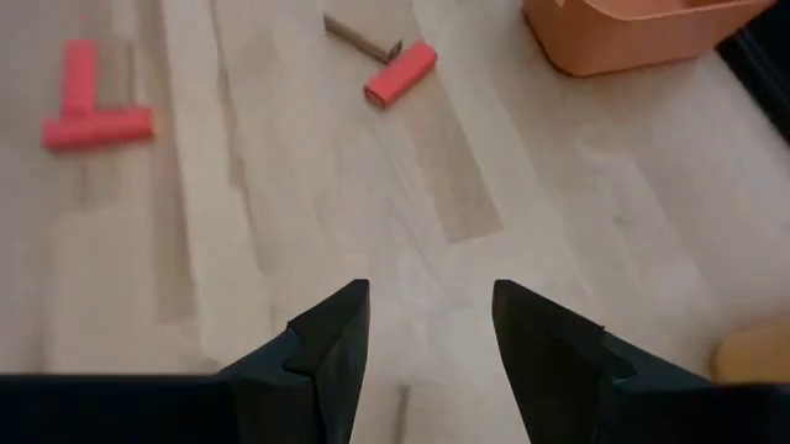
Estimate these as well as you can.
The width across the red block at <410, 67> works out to 0.03 m.
